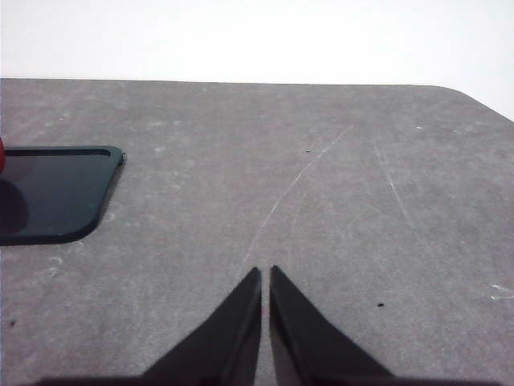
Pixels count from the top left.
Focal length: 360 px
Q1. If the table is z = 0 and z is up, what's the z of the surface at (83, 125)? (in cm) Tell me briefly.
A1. It's 0.0 cm up.

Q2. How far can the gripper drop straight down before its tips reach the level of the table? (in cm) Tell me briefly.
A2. The drop is 11.7 cm.

